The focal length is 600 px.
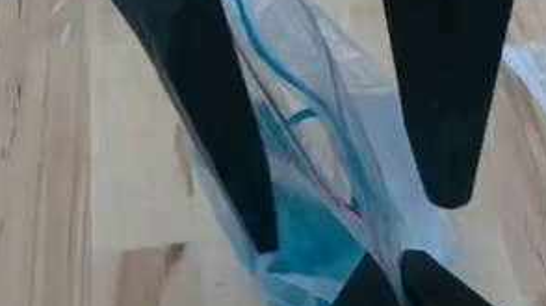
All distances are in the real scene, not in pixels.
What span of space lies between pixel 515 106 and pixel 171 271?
0.592ft

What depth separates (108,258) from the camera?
0.843ft

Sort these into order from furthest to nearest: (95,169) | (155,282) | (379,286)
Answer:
(95,169), (155,282), (379,286)

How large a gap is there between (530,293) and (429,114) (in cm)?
17.2

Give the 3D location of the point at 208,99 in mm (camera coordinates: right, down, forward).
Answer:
(-9, -8, 95)

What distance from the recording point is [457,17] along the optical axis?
10.0 cm

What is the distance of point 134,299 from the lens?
24.8 centimetres

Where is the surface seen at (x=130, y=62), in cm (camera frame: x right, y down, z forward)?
(-6.7, -4.3, 30.5)

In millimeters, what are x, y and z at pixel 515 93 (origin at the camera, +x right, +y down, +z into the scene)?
(122, -30, 292)

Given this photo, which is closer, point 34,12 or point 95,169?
point 95,169

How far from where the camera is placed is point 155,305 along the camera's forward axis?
247 millimetres

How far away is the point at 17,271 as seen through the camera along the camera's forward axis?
0.838 ft

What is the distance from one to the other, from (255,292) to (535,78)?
6.91 inches

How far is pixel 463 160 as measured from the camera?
0.349 ft

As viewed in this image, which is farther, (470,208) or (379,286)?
(470,208)

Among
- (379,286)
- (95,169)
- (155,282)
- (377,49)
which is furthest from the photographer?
(377,49)

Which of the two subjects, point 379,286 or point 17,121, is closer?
point 379,286

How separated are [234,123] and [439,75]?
0.037m

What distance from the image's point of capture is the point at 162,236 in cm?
26.1

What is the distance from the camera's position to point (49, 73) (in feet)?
0.992

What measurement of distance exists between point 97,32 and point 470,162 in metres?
0.247

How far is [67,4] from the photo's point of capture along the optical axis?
1.057 feet
